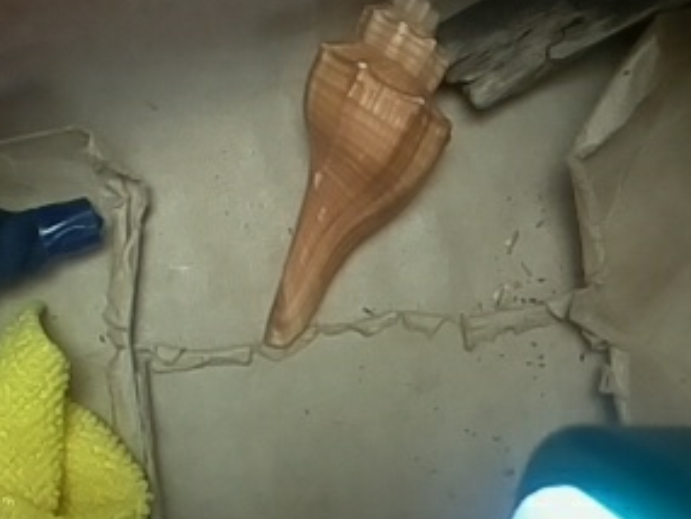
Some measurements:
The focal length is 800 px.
**Estimate depth: pixel x=103, y=221. Answer in centimeters. No need to be exact.**
approx. 17 cm

**Estimate the distance from the camera to pixel x=381, y=495. Answer in centimeters. No need to be exact.**
approx. 18 cm

**depth from camera for pixel x=425, y=437
Answer in centimeters. No need to be exact.**
approx. 18 cm

